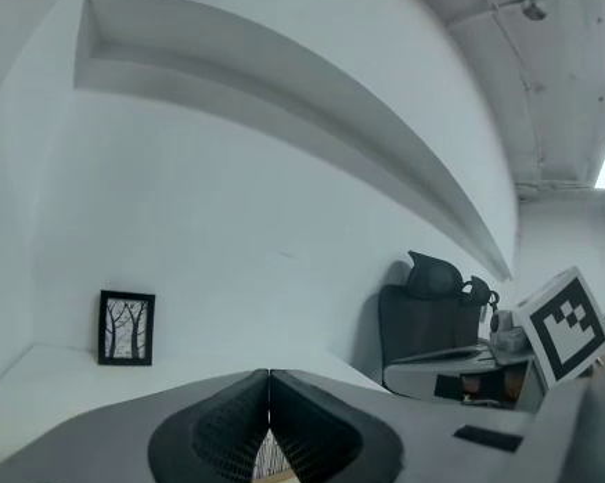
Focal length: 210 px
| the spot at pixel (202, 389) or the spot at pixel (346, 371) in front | The spot at pixel (202, 389) |
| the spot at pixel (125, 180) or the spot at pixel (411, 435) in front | The spot at pixel (411, 435) |
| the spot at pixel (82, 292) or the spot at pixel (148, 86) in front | The spot at pixel (82, 292) |
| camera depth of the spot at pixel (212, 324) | 0.426 m |
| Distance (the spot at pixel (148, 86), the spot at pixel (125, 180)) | 0.225 m |
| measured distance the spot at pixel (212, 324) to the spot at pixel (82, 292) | 0.292 m |
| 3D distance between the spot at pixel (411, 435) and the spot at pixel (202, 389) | 0.077 m |
